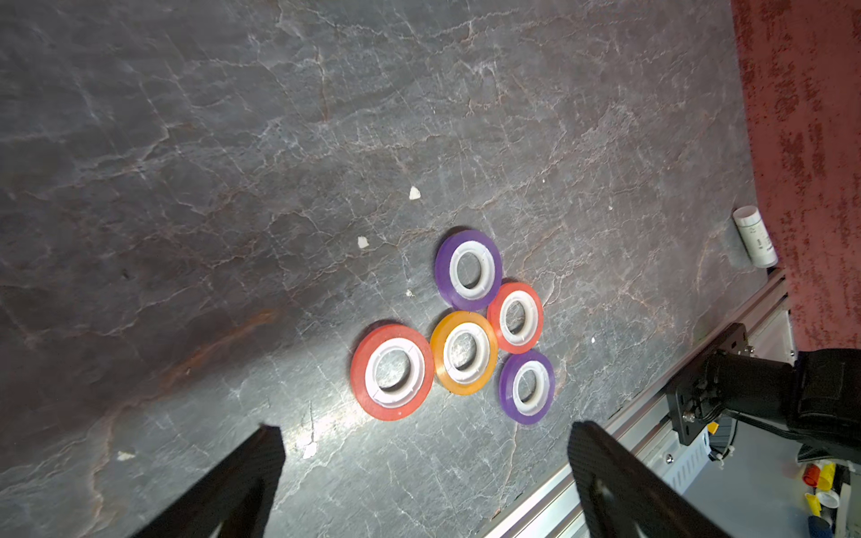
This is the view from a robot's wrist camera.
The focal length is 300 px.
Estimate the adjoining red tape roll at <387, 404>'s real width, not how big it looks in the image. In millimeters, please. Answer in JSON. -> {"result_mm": 54}
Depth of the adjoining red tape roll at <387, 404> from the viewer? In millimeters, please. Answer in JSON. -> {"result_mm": 186}
